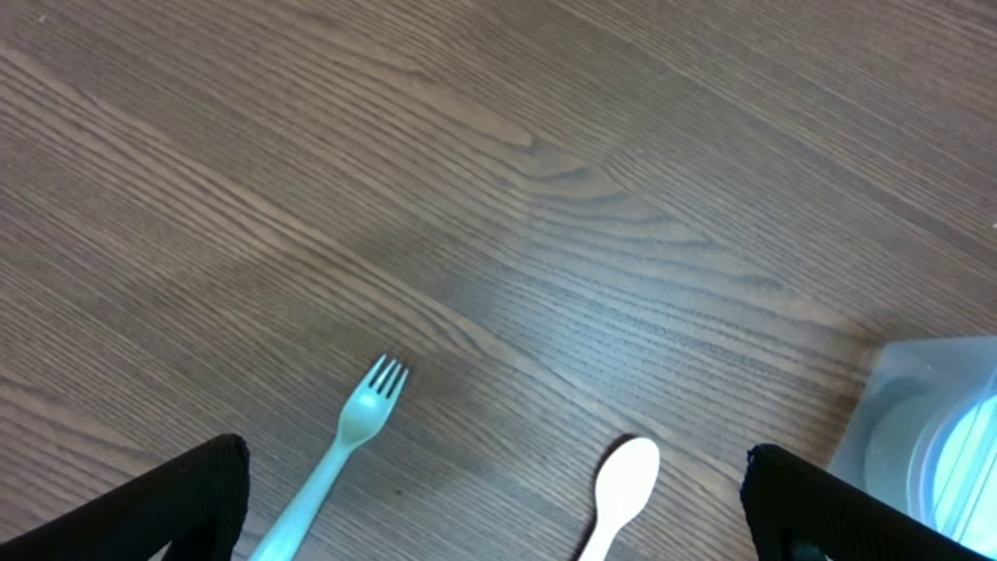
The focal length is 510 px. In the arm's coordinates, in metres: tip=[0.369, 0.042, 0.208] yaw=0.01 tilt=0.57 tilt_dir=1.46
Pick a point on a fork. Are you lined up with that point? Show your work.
Fork: at (371, 402)
Going straight down, the gripper lands at: (471, 376)
Offset right in the picture ≈ -0.058 m
Offset up in the picture ≈ -0.015 m
Picture right, in the arm's axes = (cos(yaw), sin(yaw)) = (cos(0.01), sin(0.01)) = (1.000, 0.010)
Picture up, in the arm's axes = (-sin(yaw), cos(yaw)) = (-0.010, 1.000)
Move = offset right · picture right + offset up · picture up = -0.058 · (1.000, 0.010) + (-0.015) · (-0.010, 1.000) = (-0.058, -0.016) m
Target = tip + move = (0.369, 0.042) + (-0.058, -0.016) = (0.311, 0.026) m
Distance to move = √((-0.058)² + (-0.016)²) = 0.060 m
Lined up (within 0.02 m)? 0.060 ≥ 0.02, so no
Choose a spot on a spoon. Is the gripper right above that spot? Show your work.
Spoon: at (628, 474)
Going straight down, the gripper lands at: (471, 376)
Offset right in the picture ≈ 0.095 m
Offset up in the picture ≈ -0.058 m
Picture right, in the arm's axes = (cos(yaw), sin(yaw)) = (cos(0.01), sin(0.01)) = (1.000, 0.010)
Picture up, in the arm's axes = (-sin(yaw), cos(yaw)) = (-0.010, 1.000)
Move = offset right · picture right + offset up · picture up = 0.095 · (1.000, 0.010) + (-0.058) · (-0.010, 1.000) = (0.096, -0.057) m
Target = tip + move = (0.369, 0.042) + (0.096, -0.057) = (0.465, -0.015) m
Distance to move = √(0.096² + (-0.057)²) = 0.112 m
Lined up (within 0.02 m)? 0.112 ≥ 0.02, so no
